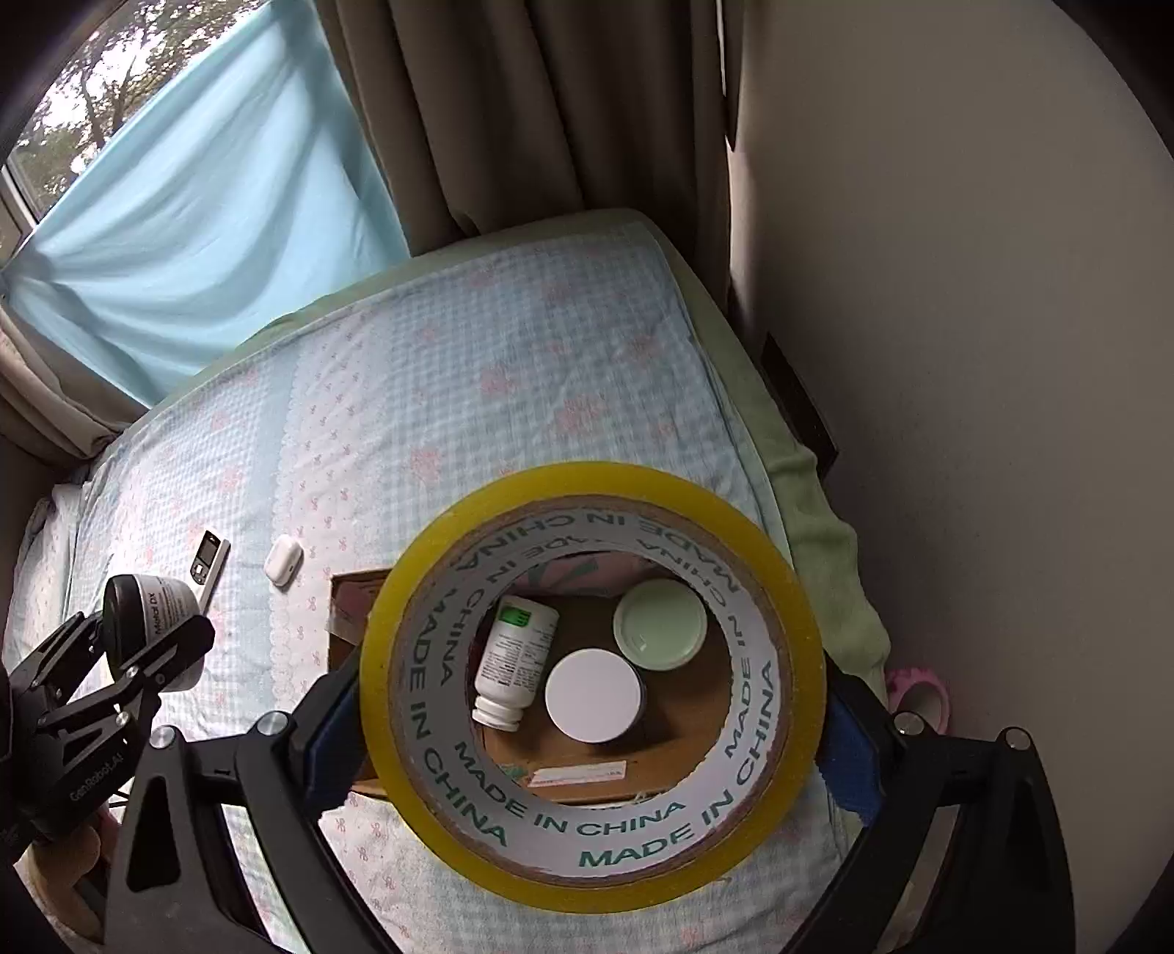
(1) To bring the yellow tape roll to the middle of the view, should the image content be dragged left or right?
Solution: left
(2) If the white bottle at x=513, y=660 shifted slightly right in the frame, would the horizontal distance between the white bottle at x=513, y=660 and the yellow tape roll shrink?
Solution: yes
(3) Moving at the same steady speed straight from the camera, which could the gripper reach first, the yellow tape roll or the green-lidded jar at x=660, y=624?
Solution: the yellow tape roll
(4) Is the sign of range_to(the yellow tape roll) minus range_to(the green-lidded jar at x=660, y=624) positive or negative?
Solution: negative
